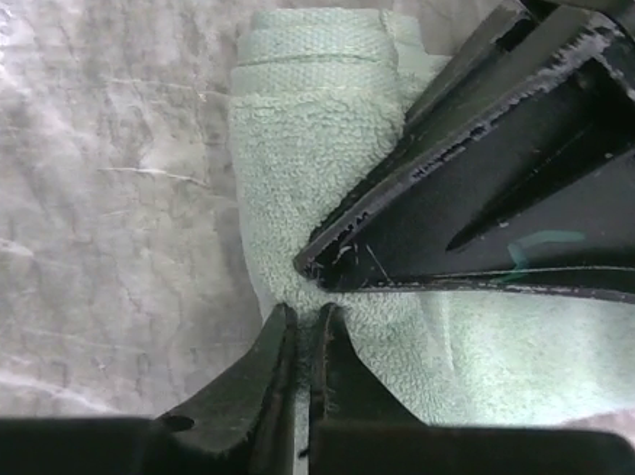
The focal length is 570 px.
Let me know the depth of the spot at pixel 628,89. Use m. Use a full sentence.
The range from the camera to the spot at pixel 628,89 is 0.097 meters.

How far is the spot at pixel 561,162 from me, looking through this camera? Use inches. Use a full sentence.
The camera sees the spot at pixel 561,162 at a depth of 4.6 inches.

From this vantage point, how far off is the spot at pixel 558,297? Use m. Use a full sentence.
Measured from the camera, the spot at pixel 558,297 is 0.188 meters away.

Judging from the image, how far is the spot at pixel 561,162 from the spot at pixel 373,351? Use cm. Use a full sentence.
The distance of the spot at pixel 561,162 from the spot at pixel 373,351 is about 6.4 centimeters.

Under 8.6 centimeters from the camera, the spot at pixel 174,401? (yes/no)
no

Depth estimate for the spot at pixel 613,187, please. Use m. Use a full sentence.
Along the camera's viewing axis, the spot at pixel 613,187 is 0.119 meters out.

